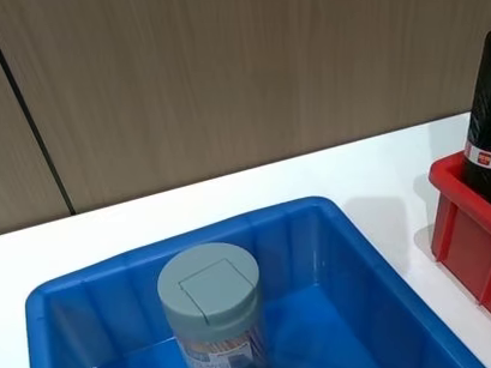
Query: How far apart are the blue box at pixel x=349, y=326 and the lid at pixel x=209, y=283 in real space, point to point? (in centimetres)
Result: About 11.4 cm.
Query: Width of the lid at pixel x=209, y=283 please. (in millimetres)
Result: Just about 46 mm.
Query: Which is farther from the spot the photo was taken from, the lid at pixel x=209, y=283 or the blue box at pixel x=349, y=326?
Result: The blue box.
